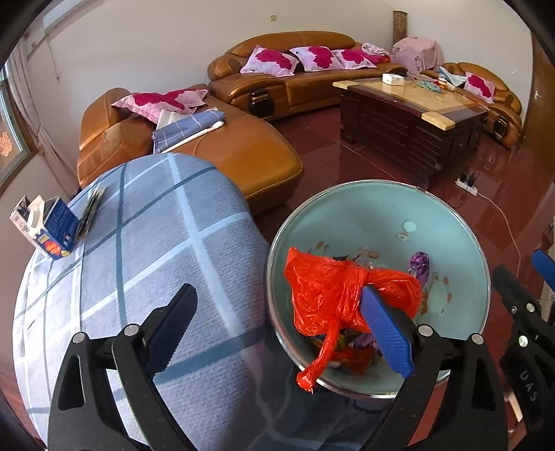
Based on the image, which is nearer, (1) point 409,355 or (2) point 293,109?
(1) point 409,355

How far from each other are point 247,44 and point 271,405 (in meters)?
2.561

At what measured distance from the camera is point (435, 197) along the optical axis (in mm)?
194

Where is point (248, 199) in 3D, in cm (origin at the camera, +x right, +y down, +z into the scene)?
(-10.1, -10.0, 72.8)

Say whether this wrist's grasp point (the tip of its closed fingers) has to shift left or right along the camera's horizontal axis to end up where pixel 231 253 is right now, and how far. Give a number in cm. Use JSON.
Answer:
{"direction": "left", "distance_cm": 3.8}

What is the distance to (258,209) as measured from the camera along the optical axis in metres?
0.820

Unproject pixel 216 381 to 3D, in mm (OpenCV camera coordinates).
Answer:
(-40, 99, 109)

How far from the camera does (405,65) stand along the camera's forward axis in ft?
6.918

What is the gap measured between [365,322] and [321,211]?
0.146m

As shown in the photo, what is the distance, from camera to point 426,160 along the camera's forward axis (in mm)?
879

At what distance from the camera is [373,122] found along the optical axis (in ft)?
3.512

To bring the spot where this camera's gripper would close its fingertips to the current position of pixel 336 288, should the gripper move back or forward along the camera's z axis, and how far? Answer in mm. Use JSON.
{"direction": "back", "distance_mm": 21}

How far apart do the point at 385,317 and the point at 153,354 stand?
0.096 meters

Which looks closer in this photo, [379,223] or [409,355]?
[409,355]

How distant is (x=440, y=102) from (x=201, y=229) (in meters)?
1.462

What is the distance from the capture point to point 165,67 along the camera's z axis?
1559mm

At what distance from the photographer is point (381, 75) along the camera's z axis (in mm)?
1705

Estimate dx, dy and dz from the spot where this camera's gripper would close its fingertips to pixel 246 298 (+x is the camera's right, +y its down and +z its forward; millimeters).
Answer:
(-23, 16, 17)

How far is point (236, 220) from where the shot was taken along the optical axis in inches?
7.78

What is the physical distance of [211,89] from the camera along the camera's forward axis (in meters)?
1.715

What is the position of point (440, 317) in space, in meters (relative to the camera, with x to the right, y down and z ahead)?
(0.200, 0.109, 0.190)

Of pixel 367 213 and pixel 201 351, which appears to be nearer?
pixel 201 351

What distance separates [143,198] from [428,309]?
42.9 cm

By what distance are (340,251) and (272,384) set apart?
0.673 ft

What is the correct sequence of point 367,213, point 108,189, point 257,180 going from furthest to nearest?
point 257,180 → point 108,189 → point 367,213

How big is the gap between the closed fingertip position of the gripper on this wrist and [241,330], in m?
0.042

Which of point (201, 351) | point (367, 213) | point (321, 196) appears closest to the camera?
point (201, 351)
